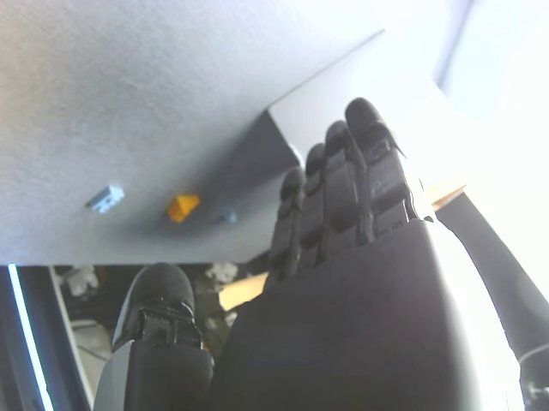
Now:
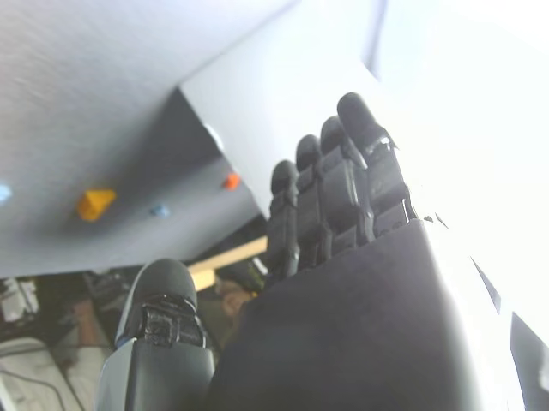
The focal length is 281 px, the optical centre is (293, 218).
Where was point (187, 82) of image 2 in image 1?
[275, 105]
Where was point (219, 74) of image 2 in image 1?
[304, 99]
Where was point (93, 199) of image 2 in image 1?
[182, 203]
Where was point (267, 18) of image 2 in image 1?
[351, 48]
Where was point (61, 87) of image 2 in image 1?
[178, 111]
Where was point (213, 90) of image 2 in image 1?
[298, 113]
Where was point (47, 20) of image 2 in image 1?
[180, 57]
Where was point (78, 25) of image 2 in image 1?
[201, 61]
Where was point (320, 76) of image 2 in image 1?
[400, 101]
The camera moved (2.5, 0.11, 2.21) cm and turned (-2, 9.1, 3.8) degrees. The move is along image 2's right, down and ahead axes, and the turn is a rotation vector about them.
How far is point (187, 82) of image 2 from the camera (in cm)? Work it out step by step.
Same point in image 1: (275, 105)
Lens distortion: small
With the camera's turn undone = (275, 105) rotated by (2, -9.1, -3.8) degrees = (221, 93)
Parallax in x = 221 - 187 = 34 px
Pixels from centre = 221 - 293 = -72 px
Depth = (focal length * move right - pixels from centre * move ahead) / parallax = (281 * 2.5 - (-72) * 2.21) / 34 = (702.5 - (-159.12)) / 34 = 861.62 / 34 = 25.3 cm
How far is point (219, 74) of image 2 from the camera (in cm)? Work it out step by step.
Same point in image 1: (304, 99)
Lens distortion: small
With the camera's turn undone = (304, 99) rotated by (2, -9.1, -3.8) degrees = (251, 87)
Parallax in x = 251 - 219 = 32 px
Pixels from centre = 251 - 293 = -42 px
Depth = (focal length * move right - pixels from centre * move ahead) / parallax = (281 * 2.5 - (-42) * 2.21) / 32 = (702.5 - (-92.82)) / 32 = 795.32 / 32 = 24.9 cm
